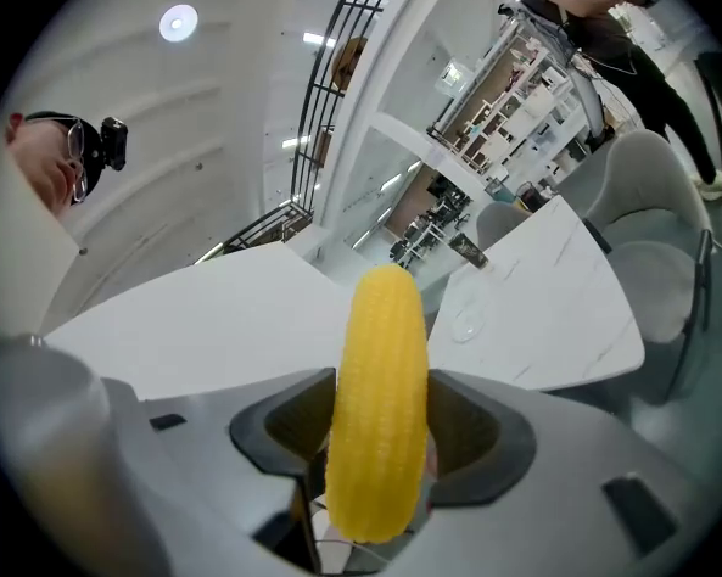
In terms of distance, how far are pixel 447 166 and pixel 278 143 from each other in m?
4.664

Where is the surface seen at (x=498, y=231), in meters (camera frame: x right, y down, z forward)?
(0.838, -0.348, 0.926)

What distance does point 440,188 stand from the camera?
16.615ft

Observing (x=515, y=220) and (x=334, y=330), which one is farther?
(x=334, y=330)

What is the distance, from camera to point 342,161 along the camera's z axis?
2513 mm

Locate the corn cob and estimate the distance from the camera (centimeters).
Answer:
[375,388], 9.5 centimeters

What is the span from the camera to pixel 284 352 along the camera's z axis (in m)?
1.274

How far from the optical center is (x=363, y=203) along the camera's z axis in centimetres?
465.5

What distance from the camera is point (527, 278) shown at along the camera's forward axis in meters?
0.432

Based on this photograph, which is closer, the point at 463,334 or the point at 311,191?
the point at 463,334

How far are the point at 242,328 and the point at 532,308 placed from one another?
156.8cm

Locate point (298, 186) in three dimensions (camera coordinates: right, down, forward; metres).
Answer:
(-1.370, -2.180, 3.614)

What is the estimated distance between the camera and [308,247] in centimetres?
339.9

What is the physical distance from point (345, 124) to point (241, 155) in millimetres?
3169

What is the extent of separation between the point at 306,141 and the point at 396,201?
3644 mm

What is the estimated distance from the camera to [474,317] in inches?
22.79

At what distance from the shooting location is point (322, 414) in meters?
0.096

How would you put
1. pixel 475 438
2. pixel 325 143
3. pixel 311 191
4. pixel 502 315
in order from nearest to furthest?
pixel 475 438
pixel 502 315
pixel 325 143
pixel 311 191
